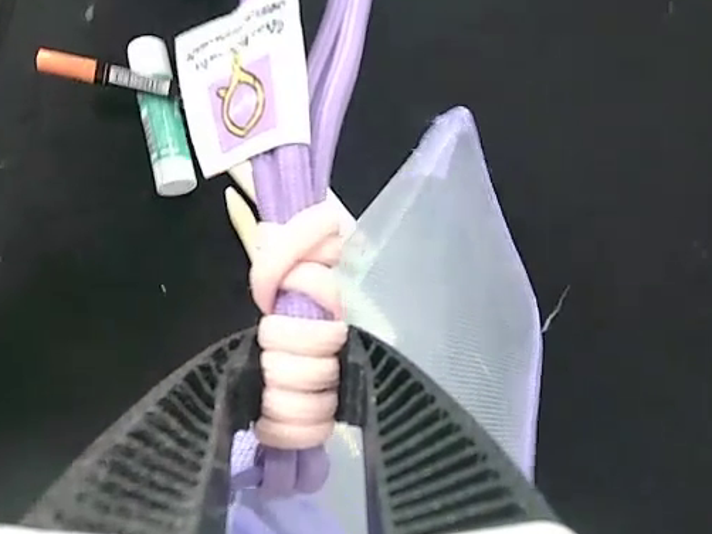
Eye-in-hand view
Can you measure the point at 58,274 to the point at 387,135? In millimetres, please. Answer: 189 mm.
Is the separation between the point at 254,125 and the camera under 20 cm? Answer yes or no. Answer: Yes.
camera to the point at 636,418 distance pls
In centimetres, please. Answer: 34.1 cm.
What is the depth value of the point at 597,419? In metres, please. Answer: 0.338 m.
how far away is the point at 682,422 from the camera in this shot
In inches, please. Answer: 13.6 in.
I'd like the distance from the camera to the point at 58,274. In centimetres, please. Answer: 31.5 cm.
